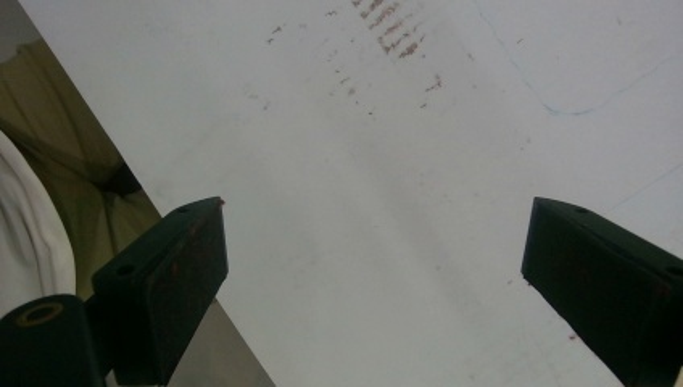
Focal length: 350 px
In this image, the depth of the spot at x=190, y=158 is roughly 28.1 centimeters.
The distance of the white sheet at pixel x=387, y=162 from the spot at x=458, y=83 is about 8.1 centimeters.
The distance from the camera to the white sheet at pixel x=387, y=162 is 27.5 centimeters.
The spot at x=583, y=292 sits 7.6 centimeters from the camera.
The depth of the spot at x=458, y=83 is 27.0 centimeters.
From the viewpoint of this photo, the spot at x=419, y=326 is 27.9 centimeters away.
